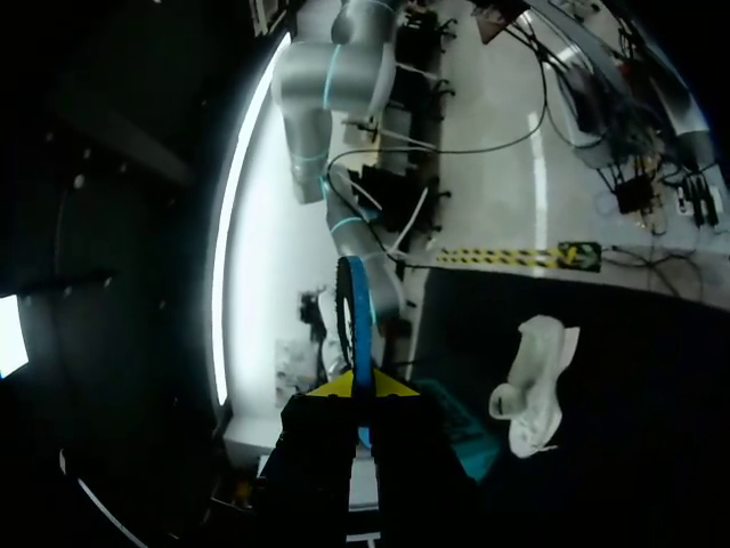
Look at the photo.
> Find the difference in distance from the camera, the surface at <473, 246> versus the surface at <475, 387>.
1.30 metres
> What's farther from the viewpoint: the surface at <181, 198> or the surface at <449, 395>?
the surface at <181, 198>
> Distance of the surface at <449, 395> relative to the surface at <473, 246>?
1.51 metres
